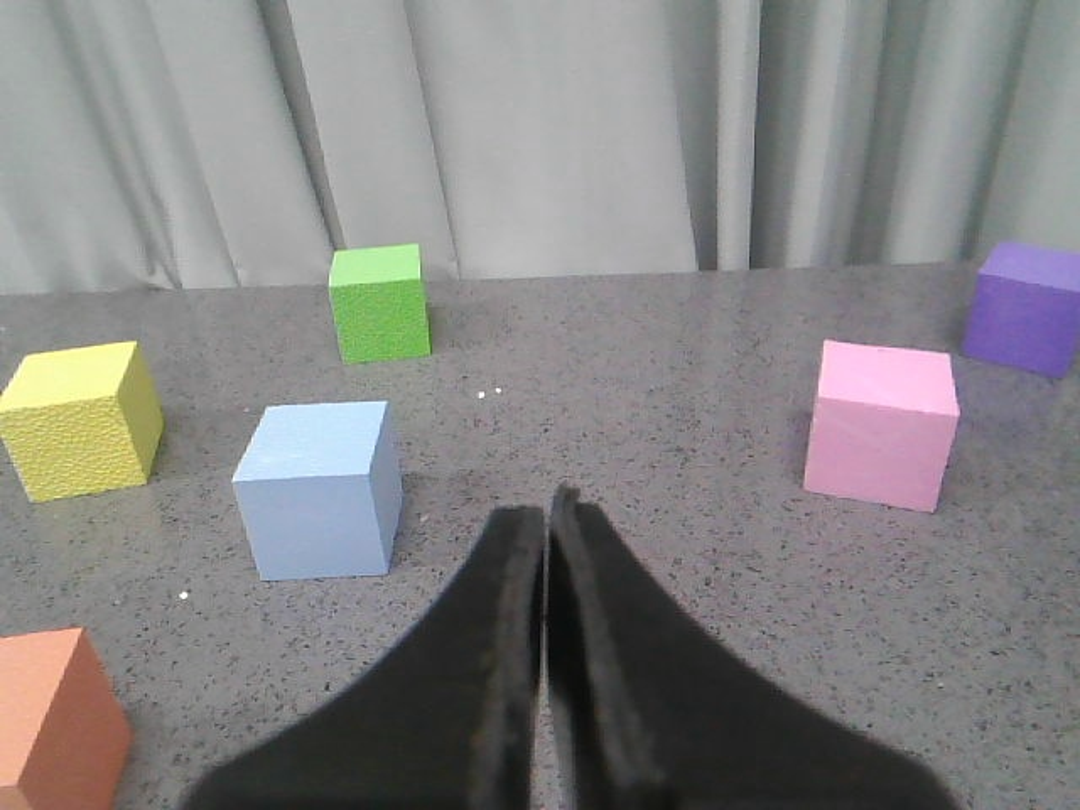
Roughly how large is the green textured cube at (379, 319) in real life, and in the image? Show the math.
Real size ≈ 7.8 cm
Edge pixels: (373, 249), (383, 358)
Size in pixels = √((383 - 373)² + (358 - 249)²) = 109 px
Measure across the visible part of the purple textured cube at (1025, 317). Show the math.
Real size ≈ 7.8 cm
Edge pixels: (1017, 366), (1039, 248)
Size in pixels = √((1039 - 1017)² + (366 - 248)²) = 120 px
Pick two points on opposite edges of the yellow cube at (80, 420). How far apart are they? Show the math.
Real size ≈ 8.2 cm
Edge pixels: (69, 350), (92, 491)
Size in pixels = √((92 - 69)² + (491 - 350)²) = 143 px
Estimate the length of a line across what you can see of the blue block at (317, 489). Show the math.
Real size ≈ 8.2 cm
Edge pixels: (313, 406), (322, 576)
Size in pixels = √((322 - 313)² + (576 - 406)²) = 170 px
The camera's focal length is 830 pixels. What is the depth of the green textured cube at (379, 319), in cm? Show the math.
Distance from the camera = focal length · real size / size in pixels = 830 · 7.8 / 109 = 59.4 cm
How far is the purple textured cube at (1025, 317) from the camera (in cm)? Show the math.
Distance from the camera = focal length · real size / size in pixels = 830 · 7.8 / 120 = 54.0 cm
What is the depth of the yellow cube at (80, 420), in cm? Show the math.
Distance from the camera = focal length · real size / size in pixels = 830 · 8.2 / 143 = 47.6 cm
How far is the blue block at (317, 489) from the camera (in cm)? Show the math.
Distance from the camera = focal length · real size / size in pixels = 830 · 8.2 / 170 = 40.0 cm
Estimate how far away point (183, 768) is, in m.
0.314
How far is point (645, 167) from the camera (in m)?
0.651
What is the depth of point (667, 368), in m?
0.551
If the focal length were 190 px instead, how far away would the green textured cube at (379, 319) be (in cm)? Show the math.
Distance from the camera = focal length · real size / size in pixels = 190 · 7.8 / 109 = 13.6 cm
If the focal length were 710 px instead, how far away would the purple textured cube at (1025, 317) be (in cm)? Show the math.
Distance from the camera = focal length · real size / size in pixels = 710 · 7.8 / 120 = 46.1 cm
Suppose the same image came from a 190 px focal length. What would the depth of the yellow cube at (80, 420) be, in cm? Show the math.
Distance from the camera = focal length · real size / size in pixels = 190 · 8.2 / 143 = 10.9 cm
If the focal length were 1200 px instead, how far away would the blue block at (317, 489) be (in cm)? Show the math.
Distance from the camera = focal length · real size / size in pixels = 1200 · 8.2 / 170 = 57.9 cm
